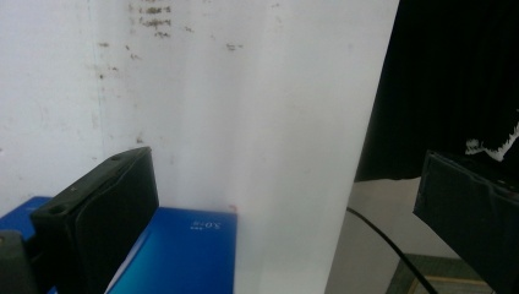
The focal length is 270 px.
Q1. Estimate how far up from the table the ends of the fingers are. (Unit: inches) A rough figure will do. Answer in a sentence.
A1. I'd estimate 7 inches.

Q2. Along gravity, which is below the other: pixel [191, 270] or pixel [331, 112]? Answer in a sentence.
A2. Pixel [331, 112] is lower.

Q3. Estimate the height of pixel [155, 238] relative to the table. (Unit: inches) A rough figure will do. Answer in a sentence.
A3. Its height is 2 inches.

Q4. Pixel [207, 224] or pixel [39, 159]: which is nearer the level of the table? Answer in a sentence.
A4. Pixel [39, 159] is lower.

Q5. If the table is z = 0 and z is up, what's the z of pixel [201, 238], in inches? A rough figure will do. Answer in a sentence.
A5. Its height is 2 inches.

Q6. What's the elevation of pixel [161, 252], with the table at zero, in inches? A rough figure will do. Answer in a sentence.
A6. Its height is 3 inches.

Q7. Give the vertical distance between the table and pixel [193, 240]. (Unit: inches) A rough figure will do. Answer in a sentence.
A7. Its height is 2 inches.

